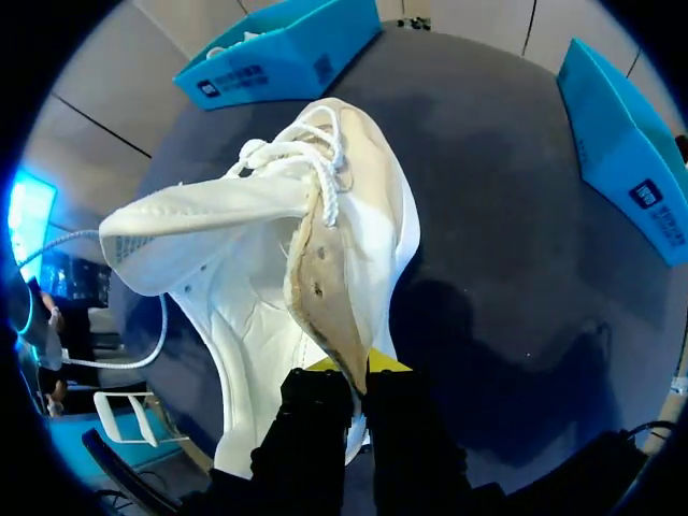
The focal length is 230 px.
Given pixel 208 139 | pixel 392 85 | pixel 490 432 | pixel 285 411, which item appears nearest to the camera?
pixel 285 411

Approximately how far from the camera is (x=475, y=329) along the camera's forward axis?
0.192 metres

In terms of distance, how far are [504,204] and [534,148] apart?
11.6cm

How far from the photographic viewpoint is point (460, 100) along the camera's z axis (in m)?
0.236

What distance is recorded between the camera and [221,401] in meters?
0.233

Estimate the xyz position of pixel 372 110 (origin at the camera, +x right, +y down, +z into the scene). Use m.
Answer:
(0.018, -0.211, 0.258)

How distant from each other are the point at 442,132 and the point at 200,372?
47.0 cm

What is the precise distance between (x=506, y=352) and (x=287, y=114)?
43.3 centimetres

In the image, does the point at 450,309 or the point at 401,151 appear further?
the point at 401,151

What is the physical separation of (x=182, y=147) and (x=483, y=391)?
2.302 ft

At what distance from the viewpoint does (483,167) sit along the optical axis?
0.707 feet

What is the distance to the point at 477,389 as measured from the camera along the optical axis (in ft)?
0.589

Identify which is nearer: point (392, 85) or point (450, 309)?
point (450, 309)

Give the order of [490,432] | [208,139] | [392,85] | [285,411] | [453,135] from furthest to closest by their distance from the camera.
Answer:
1. [208,139]
2. [392,85]
3. [453,135]
4. [490,432]
5. [285,411]

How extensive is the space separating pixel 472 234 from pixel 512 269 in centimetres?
5.6

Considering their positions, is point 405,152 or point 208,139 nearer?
point 405,152

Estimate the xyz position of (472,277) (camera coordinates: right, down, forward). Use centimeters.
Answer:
(11.0, 1.3, 20.1)

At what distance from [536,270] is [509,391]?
13.2 cm

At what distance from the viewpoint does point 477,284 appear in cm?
19.8

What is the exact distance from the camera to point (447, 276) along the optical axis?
20.6 centimetres

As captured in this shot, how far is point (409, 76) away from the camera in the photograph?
0.853 ft

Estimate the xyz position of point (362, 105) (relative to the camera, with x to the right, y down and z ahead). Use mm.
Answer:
(5, -223, 263)

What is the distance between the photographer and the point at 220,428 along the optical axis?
0.745 feet
